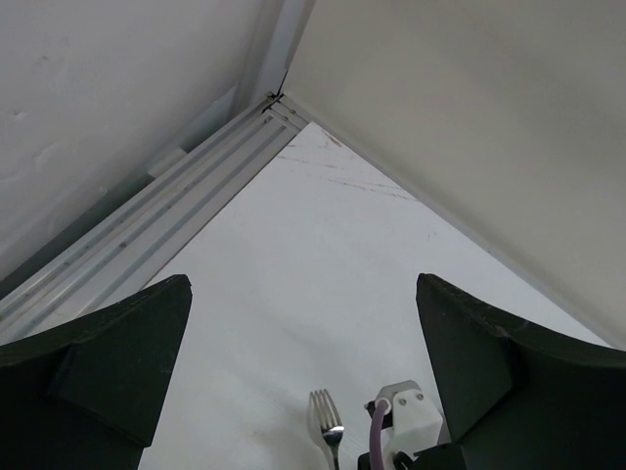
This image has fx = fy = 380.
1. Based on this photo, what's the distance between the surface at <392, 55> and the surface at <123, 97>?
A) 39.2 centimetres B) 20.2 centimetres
A)
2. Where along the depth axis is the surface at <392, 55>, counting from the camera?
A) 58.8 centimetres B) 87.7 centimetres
A)
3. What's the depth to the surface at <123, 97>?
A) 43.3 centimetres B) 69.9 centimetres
A)
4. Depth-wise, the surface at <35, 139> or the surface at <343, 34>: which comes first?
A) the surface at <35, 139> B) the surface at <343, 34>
A)
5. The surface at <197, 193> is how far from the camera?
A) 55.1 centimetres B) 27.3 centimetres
A)
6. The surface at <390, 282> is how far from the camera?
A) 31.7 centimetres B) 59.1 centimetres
B)
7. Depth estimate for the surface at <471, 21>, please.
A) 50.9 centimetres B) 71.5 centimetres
A)
